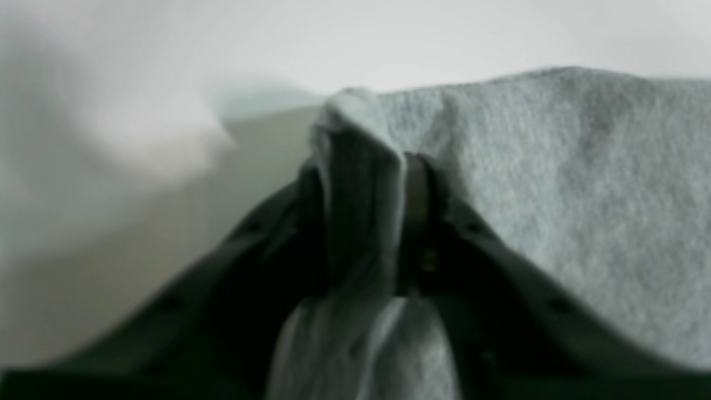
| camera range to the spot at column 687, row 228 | 0.15 m |
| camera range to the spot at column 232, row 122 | 0.12 m |
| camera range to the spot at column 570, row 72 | 0.15 m |
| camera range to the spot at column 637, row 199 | 0.15 m |
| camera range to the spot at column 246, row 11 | 0.13 m |
